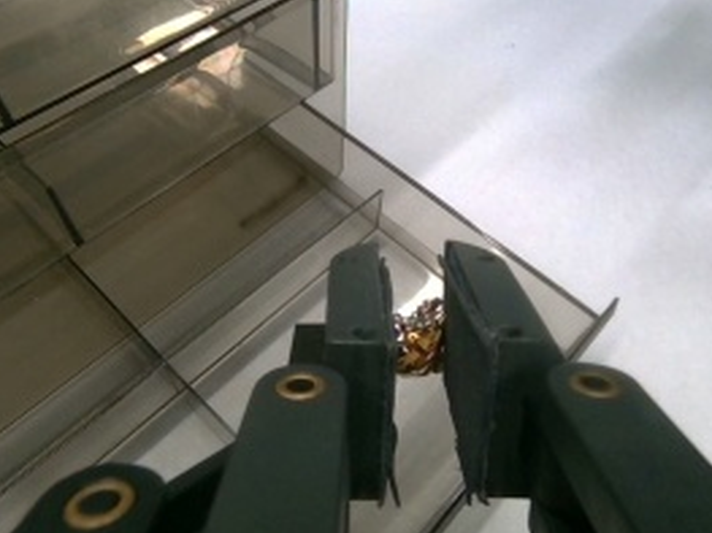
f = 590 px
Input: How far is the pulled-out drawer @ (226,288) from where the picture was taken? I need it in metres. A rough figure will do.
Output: 0.16
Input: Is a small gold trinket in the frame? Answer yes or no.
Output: Yes.
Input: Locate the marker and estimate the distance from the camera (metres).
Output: Marker not visible.
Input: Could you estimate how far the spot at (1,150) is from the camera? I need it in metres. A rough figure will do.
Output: 0.10
